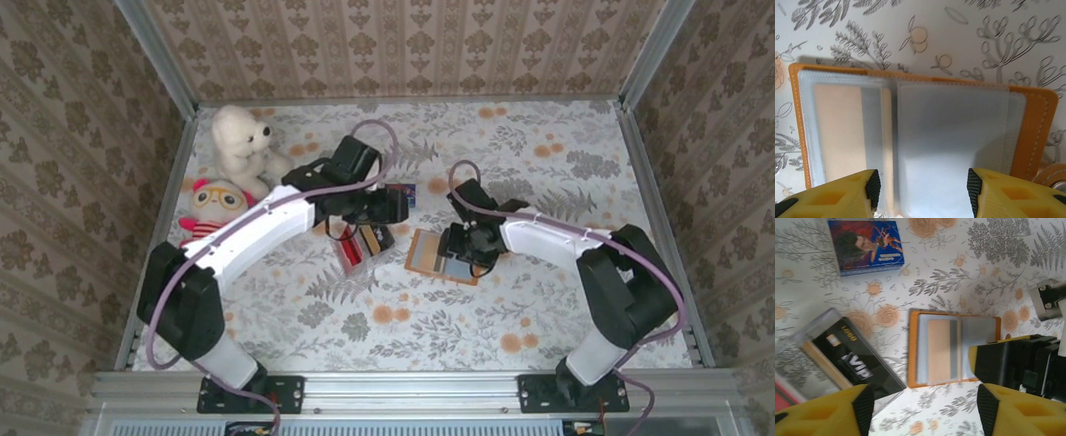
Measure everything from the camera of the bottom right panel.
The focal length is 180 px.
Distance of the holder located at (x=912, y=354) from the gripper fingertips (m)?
0.143 meters
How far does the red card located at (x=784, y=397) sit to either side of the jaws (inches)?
4.8 inches left
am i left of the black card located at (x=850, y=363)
nope
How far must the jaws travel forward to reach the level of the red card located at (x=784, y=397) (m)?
0.040 meters
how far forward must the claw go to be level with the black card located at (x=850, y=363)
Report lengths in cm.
6.2 centimeters
